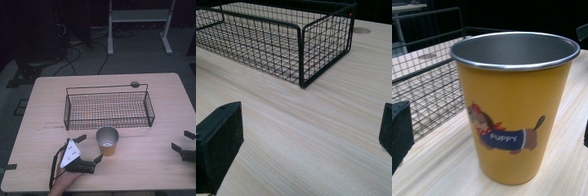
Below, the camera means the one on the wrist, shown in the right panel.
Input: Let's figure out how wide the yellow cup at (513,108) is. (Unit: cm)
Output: 6.7
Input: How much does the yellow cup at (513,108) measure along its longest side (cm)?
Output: 11.6
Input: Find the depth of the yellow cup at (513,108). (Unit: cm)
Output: 10.7
